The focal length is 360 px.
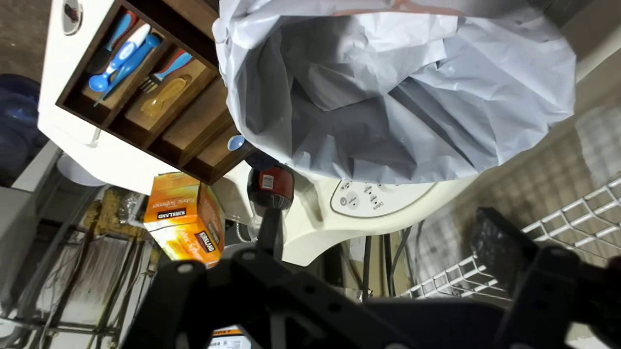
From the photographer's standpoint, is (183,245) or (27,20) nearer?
(183,245)

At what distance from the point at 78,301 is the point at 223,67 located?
185.5 cm

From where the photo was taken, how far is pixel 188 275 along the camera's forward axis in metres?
0.104

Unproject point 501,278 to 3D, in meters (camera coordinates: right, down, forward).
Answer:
(0.072, 0.039, 0.136)

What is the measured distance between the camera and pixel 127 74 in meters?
0.553

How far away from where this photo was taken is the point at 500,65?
1.129ft

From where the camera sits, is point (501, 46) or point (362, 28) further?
point (362, 28)

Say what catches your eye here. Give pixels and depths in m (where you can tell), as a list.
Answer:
- wire shelf [465,281]
- orange softener box [182,209]: 0.687 m
- paper towel [383,54]: 0.421 m

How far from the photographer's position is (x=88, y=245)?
1.847m

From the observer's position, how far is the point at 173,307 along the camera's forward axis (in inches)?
3.58

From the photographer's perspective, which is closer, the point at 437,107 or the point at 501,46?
the point at 501,46

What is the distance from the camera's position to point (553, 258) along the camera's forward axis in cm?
11.3

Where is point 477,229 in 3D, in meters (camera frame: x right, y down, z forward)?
(0.072, 0.023, 0.156)

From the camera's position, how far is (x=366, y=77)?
0.441m

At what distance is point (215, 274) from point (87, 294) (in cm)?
198.7

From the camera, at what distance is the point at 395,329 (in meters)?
0.075

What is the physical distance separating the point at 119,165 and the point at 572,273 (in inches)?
31.50

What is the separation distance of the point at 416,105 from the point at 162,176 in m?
0.553
